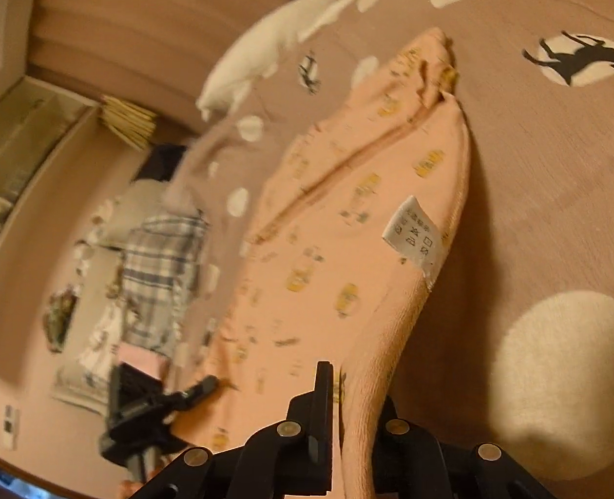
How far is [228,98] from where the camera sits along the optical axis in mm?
759

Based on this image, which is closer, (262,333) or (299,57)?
(262,333)

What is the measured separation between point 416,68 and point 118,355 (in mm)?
1081

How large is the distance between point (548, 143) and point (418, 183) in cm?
8.6

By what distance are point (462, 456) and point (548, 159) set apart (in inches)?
5.16

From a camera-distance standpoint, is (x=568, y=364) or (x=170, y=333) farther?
(x=170, y=333)

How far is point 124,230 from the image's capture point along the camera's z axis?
130.0 cm

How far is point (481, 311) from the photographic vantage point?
106 millimetres

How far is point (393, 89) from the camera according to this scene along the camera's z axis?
272 mm

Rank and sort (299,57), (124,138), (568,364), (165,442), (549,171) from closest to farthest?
(568,364) < (549,171) < (165,442) < (299,57) < (124,138)

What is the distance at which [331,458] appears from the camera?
0.067 m

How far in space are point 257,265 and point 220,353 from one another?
119mm

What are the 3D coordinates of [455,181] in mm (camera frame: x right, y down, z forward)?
(77, -38, 143)

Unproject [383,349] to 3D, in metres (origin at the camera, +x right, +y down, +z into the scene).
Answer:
(0.026, 0.034, 0.095)

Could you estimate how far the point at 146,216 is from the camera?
128.9cm

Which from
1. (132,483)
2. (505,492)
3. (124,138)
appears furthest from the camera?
(124,138)

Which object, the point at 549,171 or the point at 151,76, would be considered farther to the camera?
the point at 151,76

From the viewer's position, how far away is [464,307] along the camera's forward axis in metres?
0.114

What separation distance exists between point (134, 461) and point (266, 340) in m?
0.210

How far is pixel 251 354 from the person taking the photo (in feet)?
0.903

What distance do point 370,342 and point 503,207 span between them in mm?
88

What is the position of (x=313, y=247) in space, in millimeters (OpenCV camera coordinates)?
(5, -2, 269)

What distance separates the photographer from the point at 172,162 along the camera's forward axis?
1483mm
